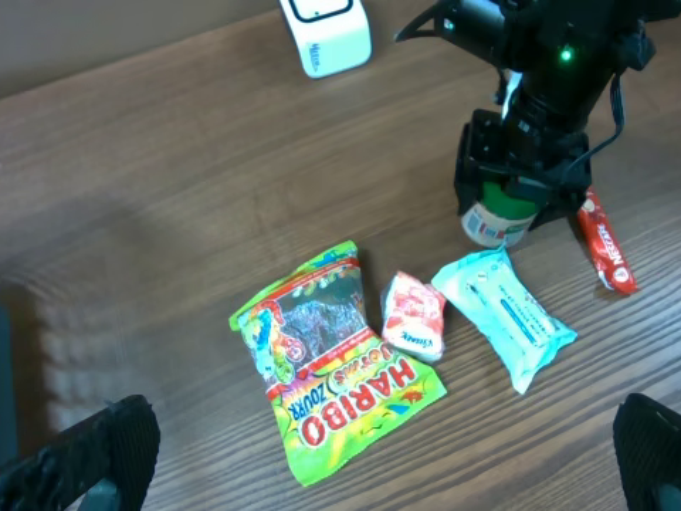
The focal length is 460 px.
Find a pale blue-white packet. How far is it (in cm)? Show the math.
Location: (477, 281)
Edges: (461, 260), (548, 364)
Span in pixels = √((548 − 461)² + (364 − 260)²) = 136 px
Real span ≈ 11.8 cm
Distance from the camera = focal length × real span ÷ span in pixels = 460 × 11.8 ÷ 136 = 39.9 cm
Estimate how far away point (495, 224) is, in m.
0.413
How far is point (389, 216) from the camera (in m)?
0.488
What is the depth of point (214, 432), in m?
0.399
